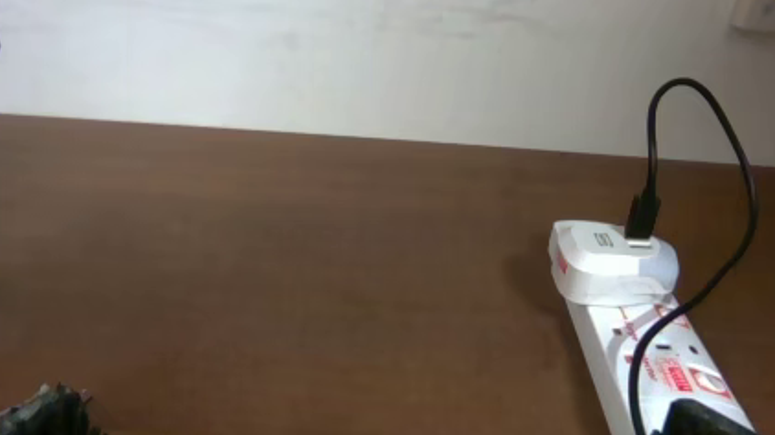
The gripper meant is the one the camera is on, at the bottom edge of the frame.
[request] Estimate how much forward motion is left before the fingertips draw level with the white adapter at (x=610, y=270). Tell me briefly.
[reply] Around 229 millimeters to go.
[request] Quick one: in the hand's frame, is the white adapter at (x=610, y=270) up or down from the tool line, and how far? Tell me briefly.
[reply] Shift 108 millimeters down.
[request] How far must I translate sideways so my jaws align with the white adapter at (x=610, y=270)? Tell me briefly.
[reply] Approximately 134 millimeters right.
